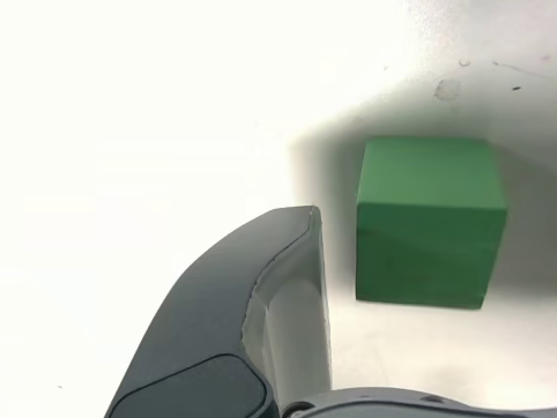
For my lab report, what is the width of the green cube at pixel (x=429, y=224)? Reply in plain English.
The green cube at pixel (x=429, y=224) is roughly 0.039 m across.
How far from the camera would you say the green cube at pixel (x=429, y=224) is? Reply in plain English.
Seen from the camera, the green cube at pixel (x=429, y=224) lies at a depth of 0.120 m.
